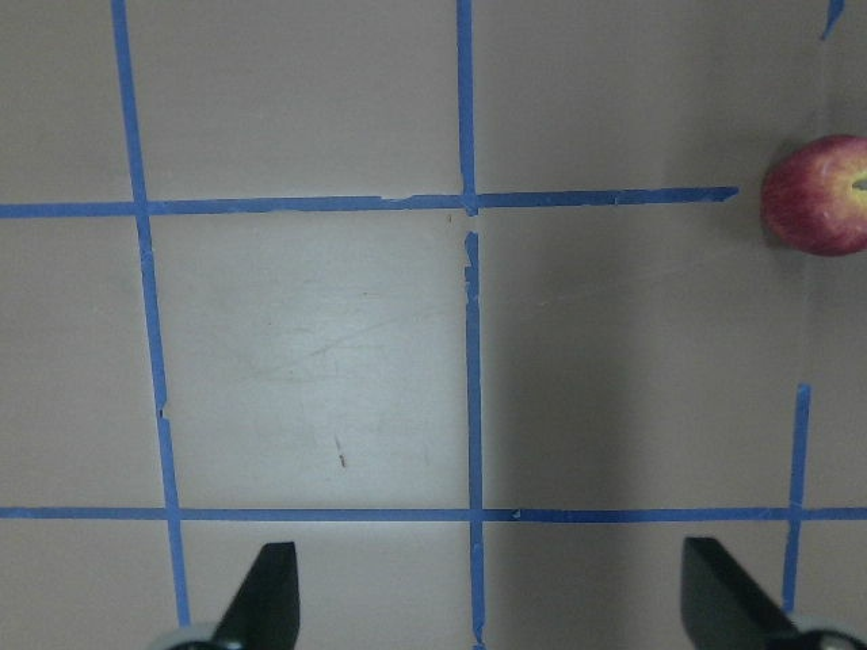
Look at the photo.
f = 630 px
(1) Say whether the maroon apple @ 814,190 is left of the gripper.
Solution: No
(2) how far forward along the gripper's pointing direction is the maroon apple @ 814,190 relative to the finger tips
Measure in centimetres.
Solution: 23.8cm forward.
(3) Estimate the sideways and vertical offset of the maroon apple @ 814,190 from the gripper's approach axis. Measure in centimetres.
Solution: 22.0cm right, 11.8cm up.
